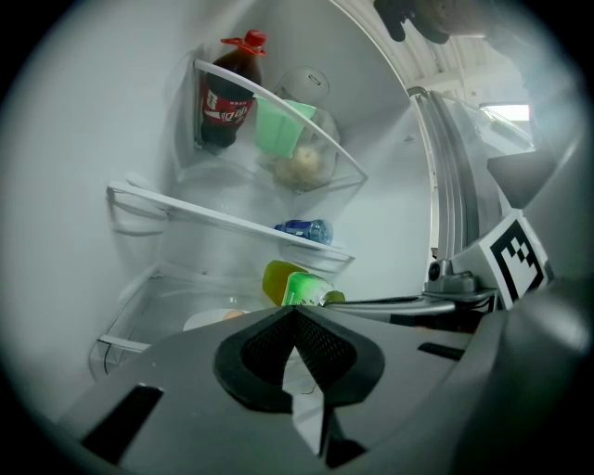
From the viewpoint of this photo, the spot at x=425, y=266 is 0.182 meters away.
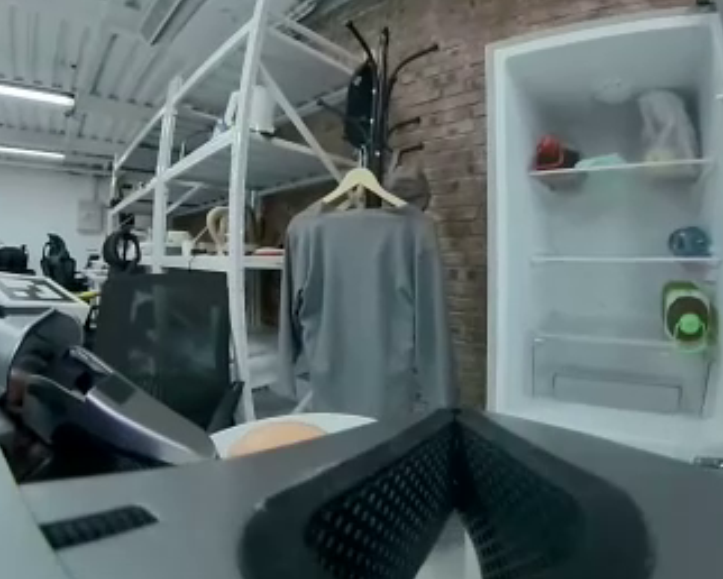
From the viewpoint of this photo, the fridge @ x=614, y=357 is 0.561 meters away.
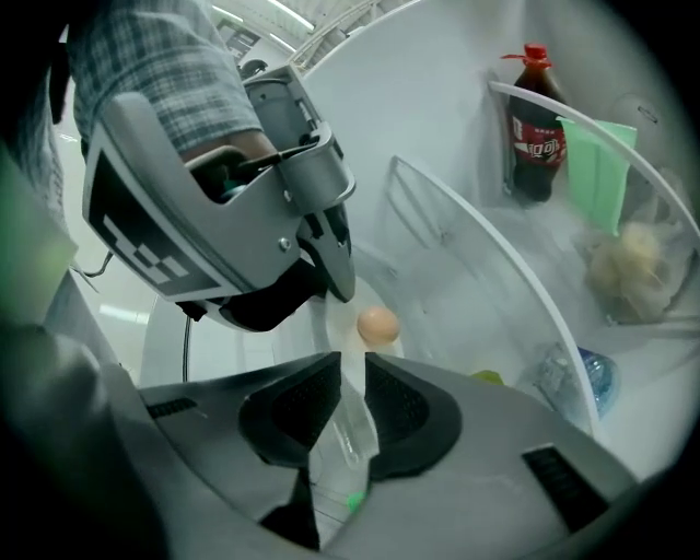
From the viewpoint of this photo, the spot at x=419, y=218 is 0.302 meters away.
